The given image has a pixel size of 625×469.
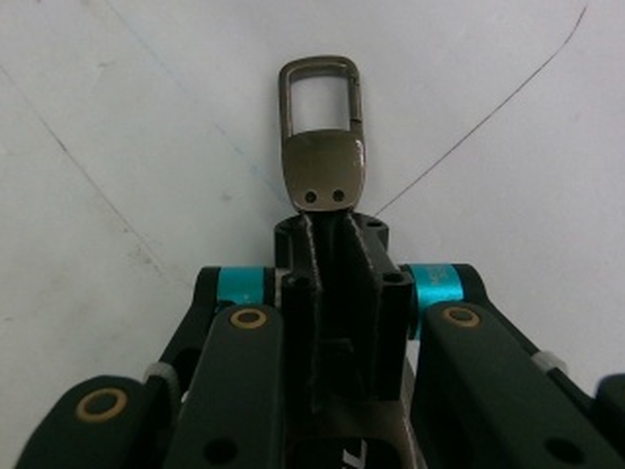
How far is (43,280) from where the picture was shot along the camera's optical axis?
4.40 inches

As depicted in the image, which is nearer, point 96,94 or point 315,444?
point 315,444

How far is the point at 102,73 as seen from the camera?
116 mm

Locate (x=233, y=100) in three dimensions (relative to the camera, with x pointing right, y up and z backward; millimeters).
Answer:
(-22, 37, -116)

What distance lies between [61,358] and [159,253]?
3.9 centimetres

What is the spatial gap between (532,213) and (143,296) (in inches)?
4.14

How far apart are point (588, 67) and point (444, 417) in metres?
0.10

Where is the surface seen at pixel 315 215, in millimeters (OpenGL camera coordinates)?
(0, 4, -92)

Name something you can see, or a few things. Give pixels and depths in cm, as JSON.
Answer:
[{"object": "small bronze metal snap clip", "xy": [321, 137], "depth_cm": 9.1}]

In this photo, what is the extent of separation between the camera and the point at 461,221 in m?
0.11

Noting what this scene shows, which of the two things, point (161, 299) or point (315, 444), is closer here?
point (315, 444)

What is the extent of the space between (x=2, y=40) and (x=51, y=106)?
2.6 cm

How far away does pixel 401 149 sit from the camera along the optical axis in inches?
4.55

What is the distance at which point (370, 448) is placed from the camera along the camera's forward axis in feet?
0.25

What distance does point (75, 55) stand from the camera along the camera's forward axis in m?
0.12

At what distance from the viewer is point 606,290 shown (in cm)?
11.3

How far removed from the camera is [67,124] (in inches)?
4.53
